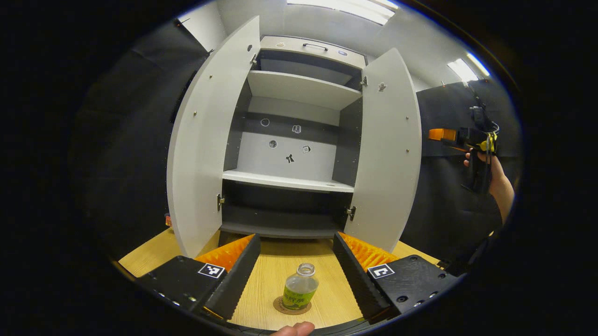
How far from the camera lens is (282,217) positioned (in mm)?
588

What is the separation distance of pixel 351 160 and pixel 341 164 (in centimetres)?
9.0

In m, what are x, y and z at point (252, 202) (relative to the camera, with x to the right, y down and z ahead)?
(-0.217, 0.174, 0.669)

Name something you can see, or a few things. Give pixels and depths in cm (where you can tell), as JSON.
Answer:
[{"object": "tabletop", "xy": [275, 275], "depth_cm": 34.5}, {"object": "coaster", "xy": [280, 304]}, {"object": "cabinet", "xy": [299, 88], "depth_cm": 54.9}]

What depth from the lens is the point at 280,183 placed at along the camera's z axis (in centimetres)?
44.7

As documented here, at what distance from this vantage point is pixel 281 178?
1.823ft

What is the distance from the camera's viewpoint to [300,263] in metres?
0.429

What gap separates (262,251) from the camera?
0.466 m

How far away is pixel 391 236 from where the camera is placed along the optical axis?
276 mm

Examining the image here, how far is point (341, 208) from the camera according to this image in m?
0.562

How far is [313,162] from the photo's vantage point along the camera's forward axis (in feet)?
2.379

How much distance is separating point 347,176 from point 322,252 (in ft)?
1.221

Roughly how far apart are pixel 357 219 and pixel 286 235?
241 mm

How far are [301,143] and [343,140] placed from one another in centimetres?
20.0

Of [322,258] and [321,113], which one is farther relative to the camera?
[321,113]

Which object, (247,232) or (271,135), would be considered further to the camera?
(271,135)

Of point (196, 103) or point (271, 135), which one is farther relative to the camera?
point (271, 135)

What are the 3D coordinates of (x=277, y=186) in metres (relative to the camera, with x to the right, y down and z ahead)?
(-0.097, 0.088, 0.680)
